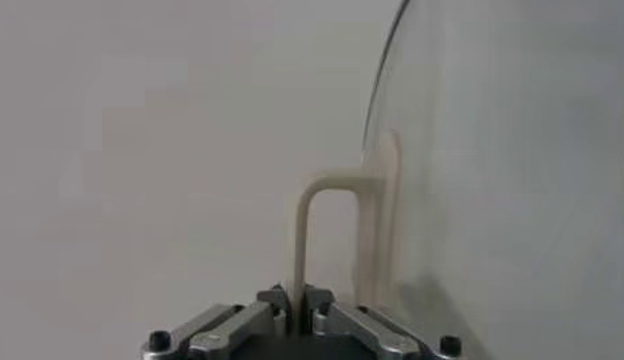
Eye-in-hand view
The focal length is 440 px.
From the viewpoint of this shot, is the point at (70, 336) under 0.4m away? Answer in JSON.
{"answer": false}
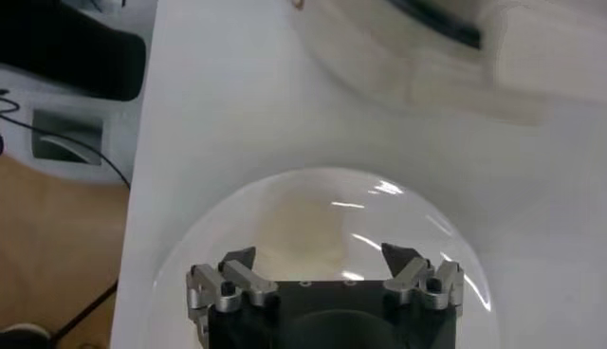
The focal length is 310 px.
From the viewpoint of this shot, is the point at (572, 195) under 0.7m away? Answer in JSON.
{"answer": true}
